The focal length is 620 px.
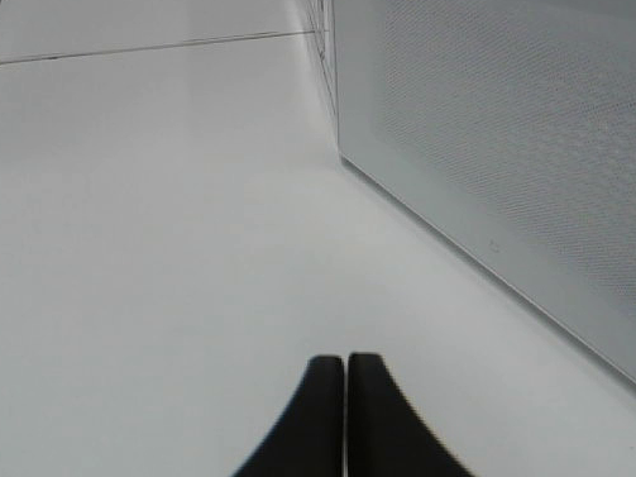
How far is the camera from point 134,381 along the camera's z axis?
41.9cm

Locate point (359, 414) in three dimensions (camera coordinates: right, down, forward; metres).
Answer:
(0.006, 0.026, 0.094)

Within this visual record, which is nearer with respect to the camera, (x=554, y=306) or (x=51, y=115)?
(x=554, y=306)

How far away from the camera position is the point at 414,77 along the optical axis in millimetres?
414

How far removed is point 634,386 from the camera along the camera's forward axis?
387 mm

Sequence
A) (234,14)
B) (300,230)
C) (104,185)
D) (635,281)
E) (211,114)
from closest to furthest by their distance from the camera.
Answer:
(635,281)
(300,230)
(104,185)
(211,114)
(234,14)

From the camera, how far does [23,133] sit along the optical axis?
616 mm

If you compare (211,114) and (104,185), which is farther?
(211,114)

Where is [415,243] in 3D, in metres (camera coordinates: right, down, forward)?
(0.076, 0.004, 0.482)

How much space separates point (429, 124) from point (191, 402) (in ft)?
0.791

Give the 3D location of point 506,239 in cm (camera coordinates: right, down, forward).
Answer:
(12.7, 0.1, 41.5)

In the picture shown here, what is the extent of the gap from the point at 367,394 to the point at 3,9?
85.6 centimetres

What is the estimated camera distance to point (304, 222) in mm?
507

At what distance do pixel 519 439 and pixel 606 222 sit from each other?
0.139 meters

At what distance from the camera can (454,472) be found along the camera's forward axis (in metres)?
0.077

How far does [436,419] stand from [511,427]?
4.5 cm

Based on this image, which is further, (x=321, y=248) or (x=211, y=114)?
(x=211, y=114)

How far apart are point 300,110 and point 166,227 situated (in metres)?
0.183

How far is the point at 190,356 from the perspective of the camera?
0.429m

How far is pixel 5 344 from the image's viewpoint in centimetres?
44.8

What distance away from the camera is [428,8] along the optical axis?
1.228 ft

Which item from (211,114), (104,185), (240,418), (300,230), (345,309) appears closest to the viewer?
(240,418)

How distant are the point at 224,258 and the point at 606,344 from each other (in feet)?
0.907
